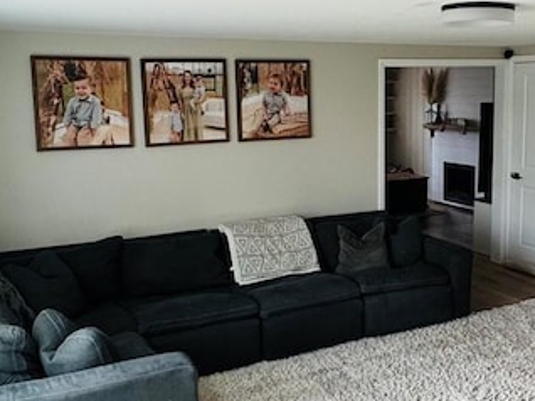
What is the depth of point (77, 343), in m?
2.812
